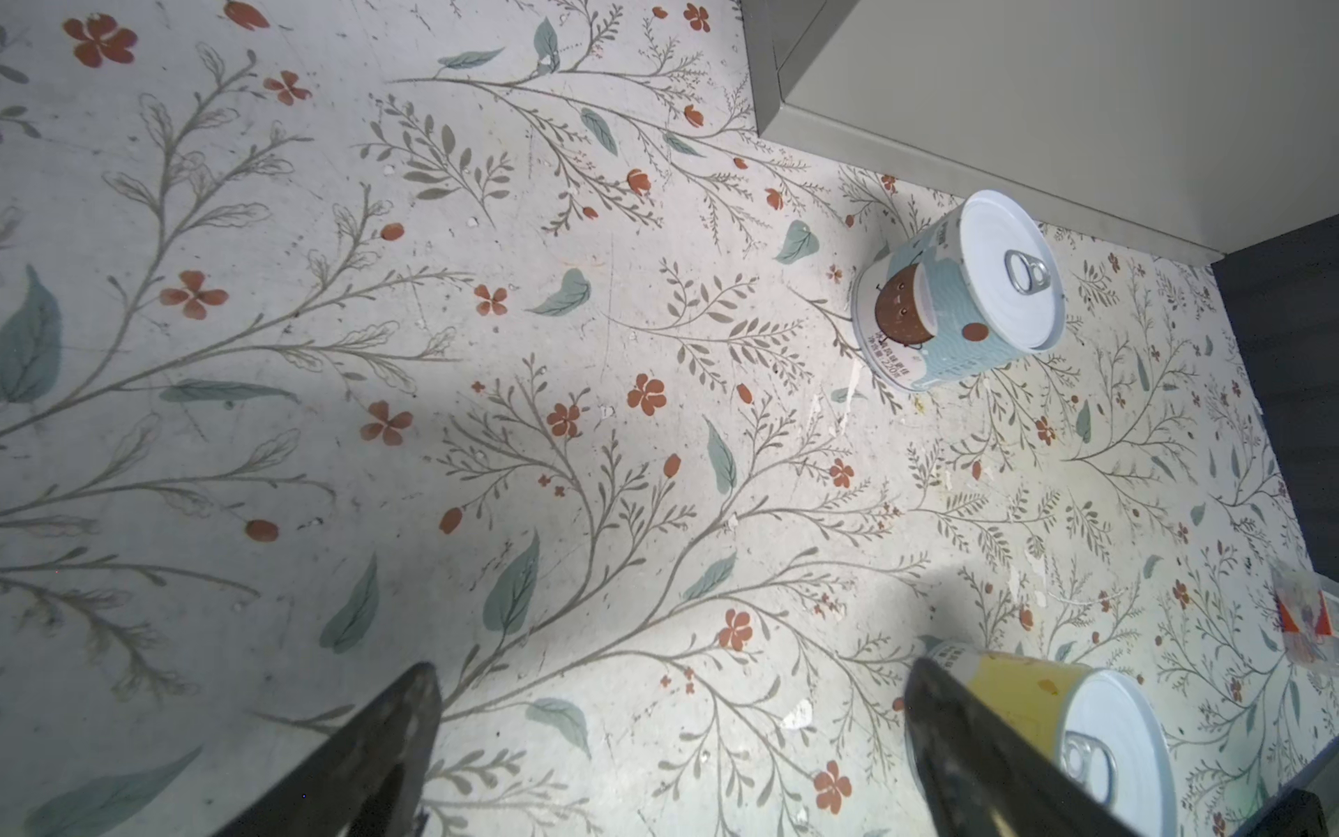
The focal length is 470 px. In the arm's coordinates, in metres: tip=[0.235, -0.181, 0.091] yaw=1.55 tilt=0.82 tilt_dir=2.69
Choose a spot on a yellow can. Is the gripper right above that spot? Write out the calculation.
Yellow can: pixel (1086, 724)
Going straight down, the gripper lands at: (572, 634)
Gap right in the image ~ 0.180 m
Gap up in the image ~ -0.033 m
Image right, in the arm's axes = (cos(yaw), sin(yaw)) = (cos(1.55), sin(1.55)) = (0.021, 1.000)
Image up, in the arm's axes = (-sin(yaw), cos(yaw)) = (-1.000, 0.021)
Move = gap right * image right + gap up * image up = 0.180 * (0.021, 1.000) + (-0.033) * (-1.000, 0.021) = (0.037, 0.179) m
Goal = tip + move = (0.235, -0.181) + (0.037, 0.179) = (0.272, -0.002) m
Length of the move = sqrt(0.037**2 + 0.179**2) = 0.183 m
Lined up (within 0.02 m)? 0.183 >= 0.02, so no
